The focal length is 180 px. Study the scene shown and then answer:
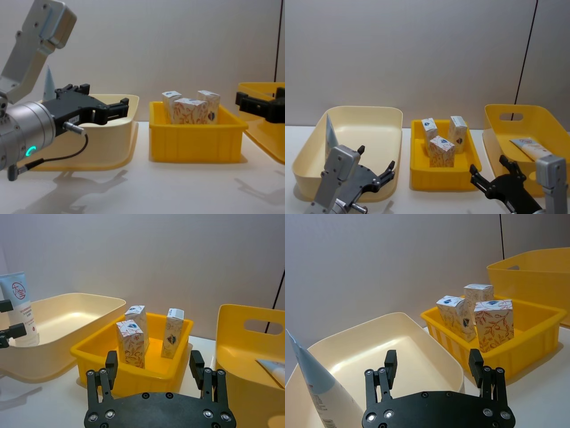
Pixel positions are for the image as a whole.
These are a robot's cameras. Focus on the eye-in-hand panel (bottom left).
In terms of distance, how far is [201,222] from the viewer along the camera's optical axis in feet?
1.362

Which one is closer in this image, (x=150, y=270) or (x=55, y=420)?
(x=55, y=420)

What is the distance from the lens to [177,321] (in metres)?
0.360

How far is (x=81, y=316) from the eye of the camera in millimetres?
625

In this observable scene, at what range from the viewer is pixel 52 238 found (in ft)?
1.983

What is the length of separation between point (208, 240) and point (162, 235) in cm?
12.0

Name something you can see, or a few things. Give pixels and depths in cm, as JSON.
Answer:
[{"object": "light-blue tube", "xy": [20, 303], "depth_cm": 38.5}]

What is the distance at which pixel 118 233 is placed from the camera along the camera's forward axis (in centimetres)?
50.4

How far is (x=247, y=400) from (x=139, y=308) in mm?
272

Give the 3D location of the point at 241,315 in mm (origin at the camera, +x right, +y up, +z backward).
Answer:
(233, 13, -415)

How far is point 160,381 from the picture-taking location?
0.779 feet

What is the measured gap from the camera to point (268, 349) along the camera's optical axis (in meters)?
0.411

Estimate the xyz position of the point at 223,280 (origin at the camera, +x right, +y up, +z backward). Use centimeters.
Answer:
(20.3, 10.3, -43.9)

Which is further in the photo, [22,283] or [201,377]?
[22,283]

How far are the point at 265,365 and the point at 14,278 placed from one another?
57.3cm

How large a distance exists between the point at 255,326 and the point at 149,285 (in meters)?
0.307

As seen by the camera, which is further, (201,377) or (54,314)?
(54,314)

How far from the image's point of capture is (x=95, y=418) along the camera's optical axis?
109 mm
